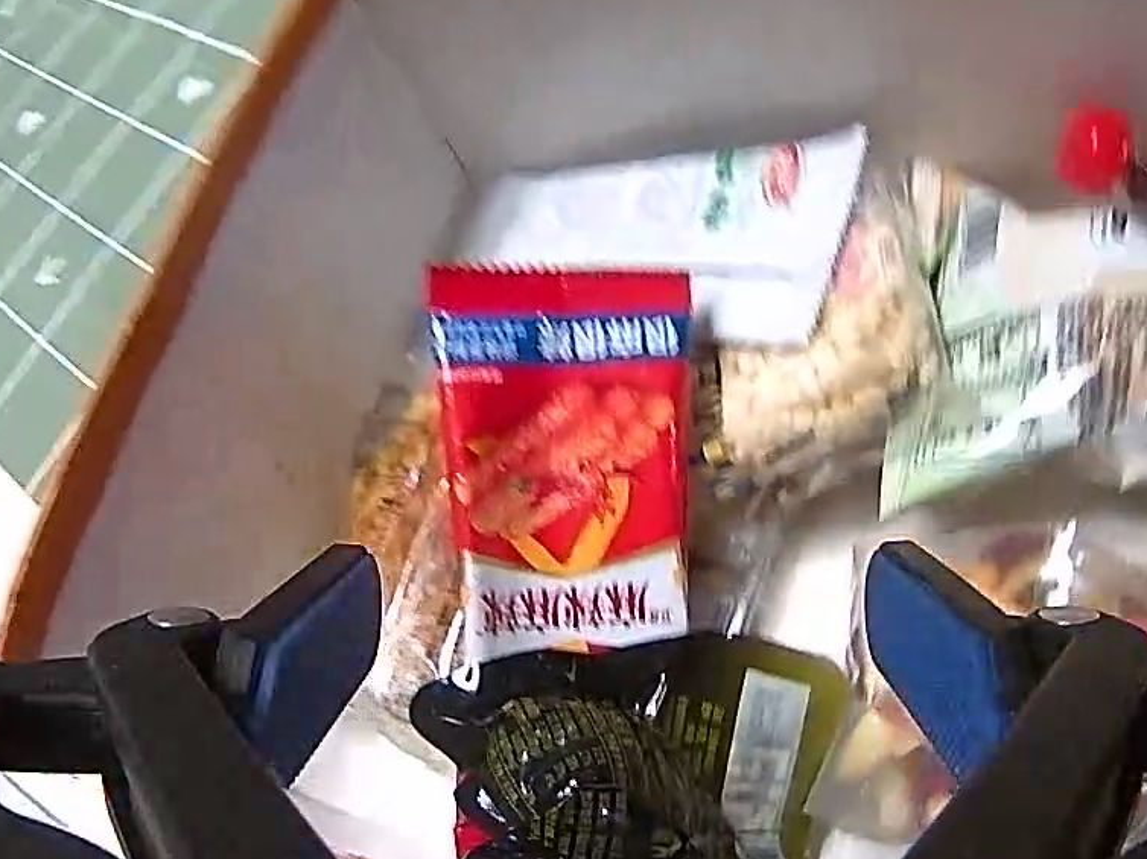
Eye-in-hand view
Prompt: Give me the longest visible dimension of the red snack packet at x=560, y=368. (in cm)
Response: 8.6 centimeters.

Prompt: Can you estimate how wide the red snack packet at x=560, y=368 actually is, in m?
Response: 0.053 meters.

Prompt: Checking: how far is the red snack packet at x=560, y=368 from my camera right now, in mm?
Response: 259 millimeters.

